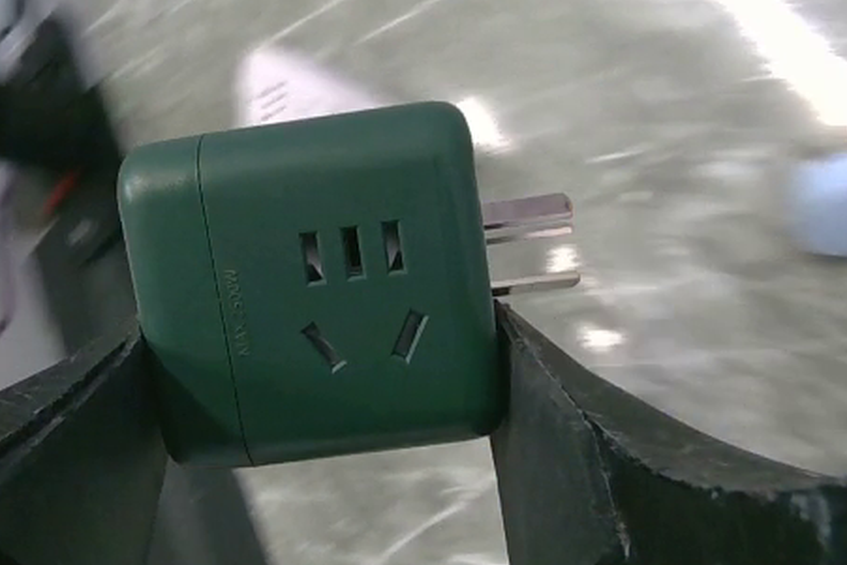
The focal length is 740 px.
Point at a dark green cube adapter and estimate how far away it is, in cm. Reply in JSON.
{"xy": [312, 274], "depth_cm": 11.6}
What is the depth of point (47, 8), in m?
0.582
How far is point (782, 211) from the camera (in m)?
0.260
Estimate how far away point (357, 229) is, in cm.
11.4
